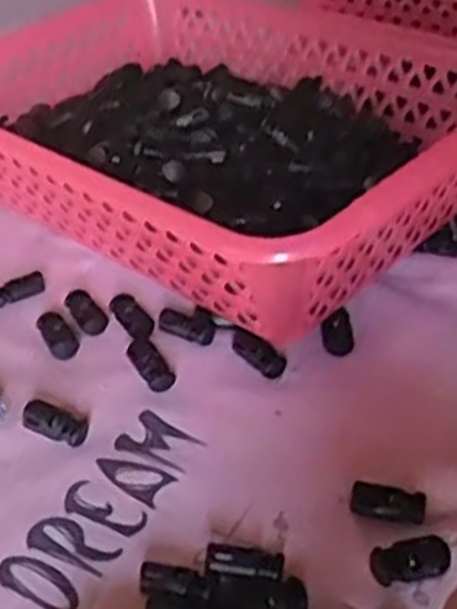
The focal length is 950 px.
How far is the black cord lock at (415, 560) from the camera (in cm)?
33.5
